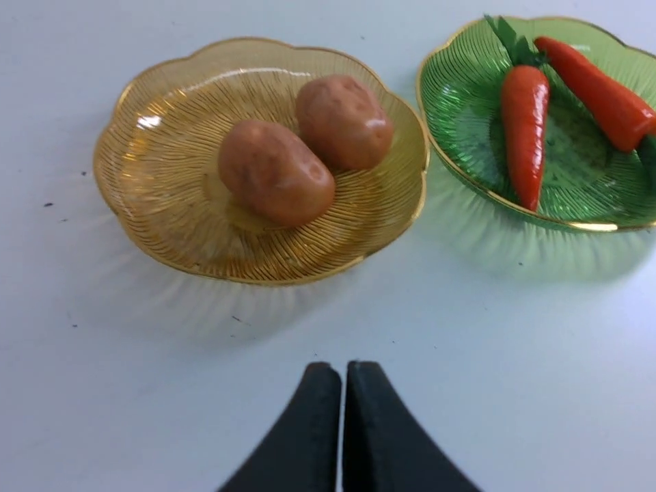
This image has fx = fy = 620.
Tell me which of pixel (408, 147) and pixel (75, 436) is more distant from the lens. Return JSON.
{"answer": "pixel (408, 147)"}
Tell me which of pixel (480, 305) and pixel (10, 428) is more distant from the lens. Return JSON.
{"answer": "pixel (480, 305)"}
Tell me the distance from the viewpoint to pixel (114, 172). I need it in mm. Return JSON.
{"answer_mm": 438}
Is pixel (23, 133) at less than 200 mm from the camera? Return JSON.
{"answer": false}
